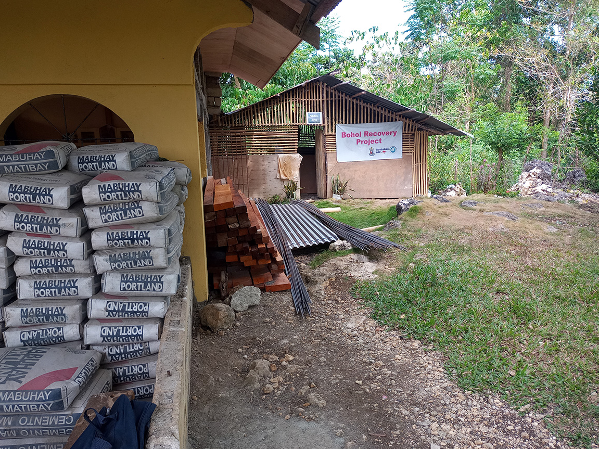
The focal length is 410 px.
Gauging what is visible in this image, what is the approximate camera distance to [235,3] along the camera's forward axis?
13.6ft

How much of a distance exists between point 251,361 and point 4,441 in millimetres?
1982

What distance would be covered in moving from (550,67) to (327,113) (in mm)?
11195

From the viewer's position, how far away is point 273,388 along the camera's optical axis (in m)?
3.53

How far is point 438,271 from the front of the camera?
5.78 m

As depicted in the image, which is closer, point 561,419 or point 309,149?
point 561,419

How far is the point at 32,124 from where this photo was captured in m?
6.27

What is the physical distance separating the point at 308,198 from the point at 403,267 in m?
9.49

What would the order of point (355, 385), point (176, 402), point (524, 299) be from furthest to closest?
point (524, 299), point (355, 385), point (176, 402)

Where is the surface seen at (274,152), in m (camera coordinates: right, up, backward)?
(-0.86, 2.48, -14.19)

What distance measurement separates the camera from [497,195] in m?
13.4

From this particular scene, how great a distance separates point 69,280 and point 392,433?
256cm

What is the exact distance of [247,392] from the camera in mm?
3487

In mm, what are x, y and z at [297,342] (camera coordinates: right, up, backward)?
(-17, -1247, -4380)

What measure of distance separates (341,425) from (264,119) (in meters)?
12.0

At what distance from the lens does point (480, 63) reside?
72.3ft

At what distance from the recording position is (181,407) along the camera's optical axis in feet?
7.91

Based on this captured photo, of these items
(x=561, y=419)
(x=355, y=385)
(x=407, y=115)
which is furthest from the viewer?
(x=407, y=115)

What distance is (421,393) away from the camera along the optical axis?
11.3 ft

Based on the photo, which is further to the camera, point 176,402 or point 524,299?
point 524,299

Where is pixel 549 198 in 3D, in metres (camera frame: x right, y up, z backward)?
(7.28, 0.76, -11.98)

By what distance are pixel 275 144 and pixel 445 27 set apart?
1566 centimetres
